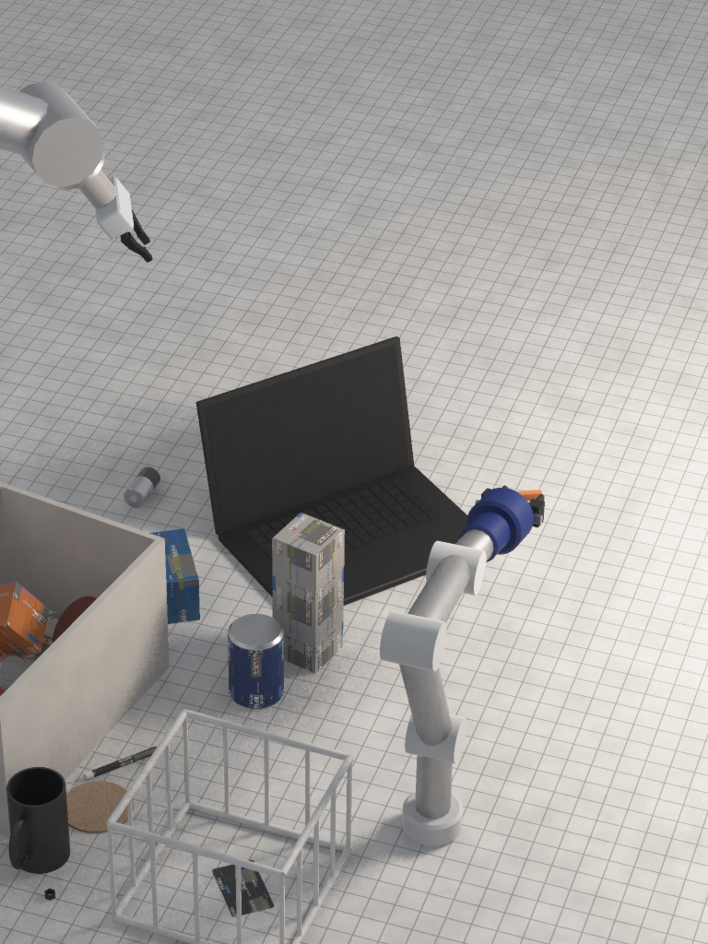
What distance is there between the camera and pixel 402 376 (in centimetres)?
382.5

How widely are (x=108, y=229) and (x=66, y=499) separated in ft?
1.440

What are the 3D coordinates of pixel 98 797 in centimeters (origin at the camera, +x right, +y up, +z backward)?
(-32.6, -41.5, -329.9)

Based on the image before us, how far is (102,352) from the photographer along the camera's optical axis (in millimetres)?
4142

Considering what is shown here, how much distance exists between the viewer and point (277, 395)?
3.719 metres

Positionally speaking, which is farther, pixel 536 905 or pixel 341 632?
pixel 341 632

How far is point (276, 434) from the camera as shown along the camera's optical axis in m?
3.739

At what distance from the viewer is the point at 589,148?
470.9cm

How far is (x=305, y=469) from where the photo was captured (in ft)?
12.414

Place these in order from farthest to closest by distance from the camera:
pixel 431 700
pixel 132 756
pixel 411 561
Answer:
pixel 411 561, pixel 132 756, pixel 431 700

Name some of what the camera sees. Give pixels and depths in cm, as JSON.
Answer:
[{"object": "mug", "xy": [38, 820], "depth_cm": 314.1}, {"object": "coaster", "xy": [94, 806], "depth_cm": 328.7}]

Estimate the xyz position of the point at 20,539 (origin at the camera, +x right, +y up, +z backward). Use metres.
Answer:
(-0.452, -0.092, -3.511)

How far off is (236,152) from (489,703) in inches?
61.29

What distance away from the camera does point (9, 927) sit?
10.232 feet

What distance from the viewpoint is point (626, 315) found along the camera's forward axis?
4252mm

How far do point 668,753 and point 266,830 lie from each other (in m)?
0.544

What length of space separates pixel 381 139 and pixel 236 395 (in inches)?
46.28

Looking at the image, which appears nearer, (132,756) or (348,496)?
(132,756)
